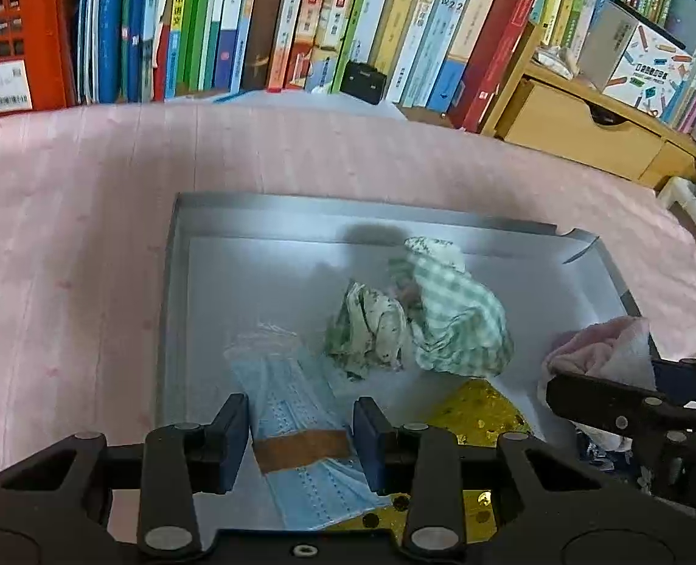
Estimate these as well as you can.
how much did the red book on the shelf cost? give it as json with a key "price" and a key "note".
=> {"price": null, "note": "can't tell the price from the photo"}
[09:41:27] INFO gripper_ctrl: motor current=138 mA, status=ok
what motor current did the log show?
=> 138 mA
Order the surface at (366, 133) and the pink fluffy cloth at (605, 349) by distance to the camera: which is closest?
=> The pink fluffy cloth at (605, 349)
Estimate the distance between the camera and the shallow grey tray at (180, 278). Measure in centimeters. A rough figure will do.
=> Approximately 20 centimetres
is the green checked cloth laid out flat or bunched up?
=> it's bunched up.
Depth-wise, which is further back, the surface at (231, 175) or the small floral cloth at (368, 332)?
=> The surface at (231, 175)
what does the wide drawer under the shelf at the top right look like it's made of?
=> it looks like it's made of light wood.
